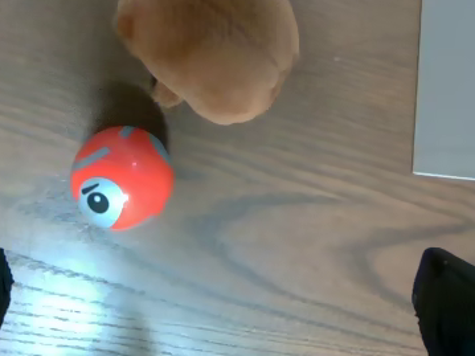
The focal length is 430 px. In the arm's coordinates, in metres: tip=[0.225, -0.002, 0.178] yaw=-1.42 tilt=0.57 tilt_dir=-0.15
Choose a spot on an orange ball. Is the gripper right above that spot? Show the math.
Orange ball: pixel (121, 176)
Spot straight below the gripper: (154, 201)
Gap right in the picture ≈ -0.018 m
Gap up in the picture ≈ 0.014 m
Picture right, in the arm's axes = (cos(yaw), sin(yaw)) = (cos(-1.42), sin(-1.42)) = (0.150, -0.989)
Picture up, in the arm's axes = (-sin(yaw), cos(yaw)) = (0.989, 0.150)
Move = gap right × picture right + gap up × picture up = -0.018 × (0.150, -0.989) + 0.014 × (0.989, 0.150) = (0.011, 0.020) m
Goal = tip + move = (0.225, -0.002) + (0.011, 0.020) = (0.236, 0.018) m
Length of the move = √(0.011² + 0.020²) = 0.023 m
Lined up (within 0.02 m)? 0.023 ≥ 0.02, so no
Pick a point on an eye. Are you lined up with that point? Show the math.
Eye: pixel (103, 197)
Spot straight below the gripper: (154, 201)
Gap right in the picture ≈ -0.027 m
Gap up in the picture ≈ 0.003 m
Picture right, in the arm's axes = (cos(yaw), sin(yaw)) = (cos(-1.42), sin(-1.42)) = (0.150, -0.989)
Picture up, in the arm's axes = (-sin(yaw), cos(yaw)) = (0.989, 0.150)
Move = gap right × picture right + gap up × picture up = -0.027 × (0.150, -0.989) + 0.003 × (0.989, 0.150) = (-0.001, 0.027) m
Goal = tip + move = (0.225, -0.002) + (-0.001, 0.027) = (0.224, 0.025) m
Length of the move = √((-0.001)² + 0.027²) = 0.027 m
Lined up (within 0.02 m)? 0.027 ≥ 0.02, so no
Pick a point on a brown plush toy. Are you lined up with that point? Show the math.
Brown plush toy: pixel (207, 23)
Spot straight below the gripper: (154, 201)
Gap right in the picture ≈ 0.022 m
Gap up in the picture ≈ 0.092 m
Picture right, in the arm's axes = (cos(yaw), sin(yaw)) = (cos(-1.42), sin(-1.42)) = (0.150, -0.989)
Picture up, in the arm's axes = (-sin(yaw), cos(yaw)) = (0.989, 0.150)
Move = gap right × picture right + gap up × picture up = 0.022 × (0.150, -0.989) + 0.092 × (0.989, 0.150) = (0.094, -0.008) m
Goal = tip + move = (0.225, -0.002) + (0.094, -0.008) = (0.319, -0.010) m
Length of the move = √(0.094² + (-0.008)²) = 0.094 m
Lined up (within 0.02 m)? 0.094 ≥ 0.02, so no
